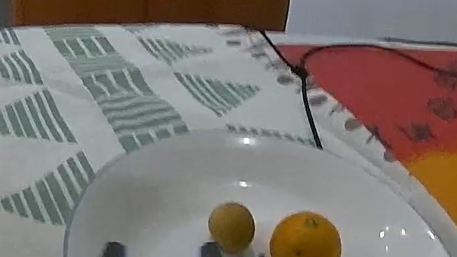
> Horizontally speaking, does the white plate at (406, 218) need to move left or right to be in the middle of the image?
Left.
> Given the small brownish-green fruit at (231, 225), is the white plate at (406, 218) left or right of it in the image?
Right.
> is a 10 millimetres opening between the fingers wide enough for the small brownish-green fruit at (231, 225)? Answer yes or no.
No.
